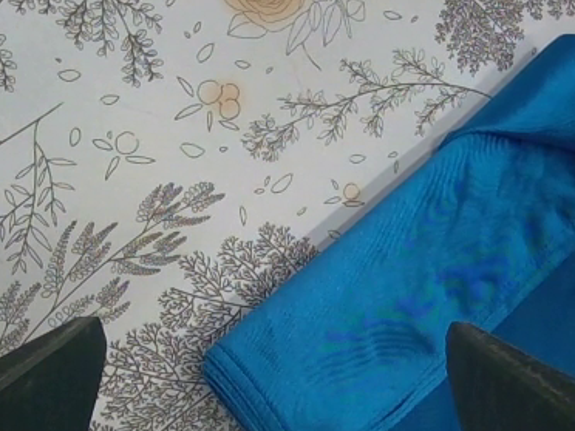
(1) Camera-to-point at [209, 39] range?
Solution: 23.0 cm
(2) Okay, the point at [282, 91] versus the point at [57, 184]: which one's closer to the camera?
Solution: the point at [57, 184]
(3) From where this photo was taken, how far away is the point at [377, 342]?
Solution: 25.0 cm
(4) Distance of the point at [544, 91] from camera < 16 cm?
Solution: no
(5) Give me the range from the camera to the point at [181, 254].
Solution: 22.8 cm
